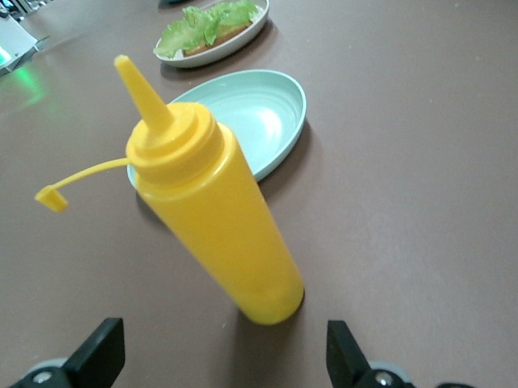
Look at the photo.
Which way should you move, and how far in each direction, so you point directly at the mint-green plate near (260, 102)?
Answer: right by 23 millimeters, then up by 144 millimeters
What's the forward offset of the mint-green plate near (260, 102) from the fingertips along the tool axis?
Answer: 244 millimeters
Looking at the wrist camera feed, what's the up/down separation between the yellow squeeze bottle near (194, 180) and the gripper's pointing line?
Answer: up by 71 millimeters
lateral offset of the yellow squeeze bottle near (194, 180) from the gripper fingers?
Answer: left by 11 millimeters
In this picture, how far from the camera is the yellow squeeze bottle near (194, 180)?
Answer: 128 millimeters
